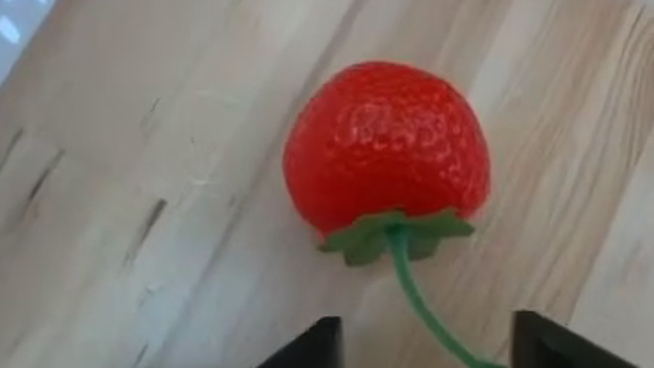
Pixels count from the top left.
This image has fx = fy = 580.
The scene depth at the spot at (603, 329) is 122 millimeters.
The red strawberry at (386, 146) has a depth from the camera of 104 millimeters.
The real-world distance between the spot at (107, 328) and the spot at (615, 52) is approximately 135 millimeters.
Relative to the camera, the spot at (523, 223) sits at a depth of 129 millimeters.
Along the camera's viewing axis, the spot at (615, 52) is 140 millimeters out.
From the lens, the spot at (43, 329) is about 126 millimeters away.
